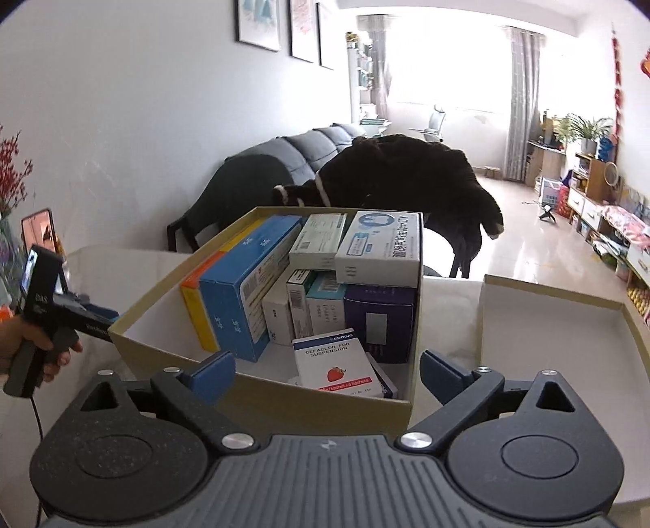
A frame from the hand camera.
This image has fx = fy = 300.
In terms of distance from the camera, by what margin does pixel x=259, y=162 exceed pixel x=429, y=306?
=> Compared with pixel x=429, y=306, pixel x=259, y=162 is farther from the lens by 719mm.
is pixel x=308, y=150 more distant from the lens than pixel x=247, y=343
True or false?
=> true
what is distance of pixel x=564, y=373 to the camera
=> The z-distance from the camera to pixel x=564, y=373 is 261mm.
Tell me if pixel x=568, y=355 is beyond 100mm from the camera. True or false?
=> true
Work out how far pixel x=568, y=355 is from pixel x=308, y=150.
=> A straight line from pixel x=568, y=355 to pixel x=308, y=150 would be 1888mm long.
